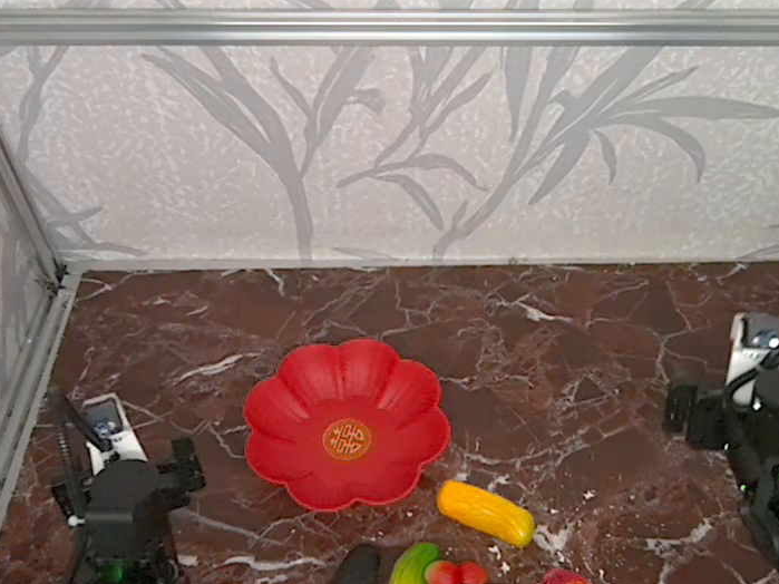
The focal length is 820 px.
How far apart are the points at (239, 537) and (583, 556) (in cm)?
40.1
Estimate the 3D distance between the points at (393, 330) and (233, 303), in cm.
24.2
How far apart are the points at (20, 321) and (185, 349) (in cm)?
27.2
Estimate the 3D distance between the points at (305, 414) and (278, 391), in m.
0.046
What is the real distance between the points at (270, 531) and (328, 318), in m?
0.341
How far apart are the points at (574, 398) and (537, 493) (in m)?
0.155
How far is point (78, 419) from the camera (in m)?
0.733
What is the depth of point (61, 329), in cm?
117.7
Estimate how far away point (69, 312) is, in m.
1.193
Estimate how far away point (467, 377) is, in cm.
111.8
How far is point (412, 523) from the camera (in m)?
0.974
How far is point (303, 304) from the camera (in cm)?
119.9
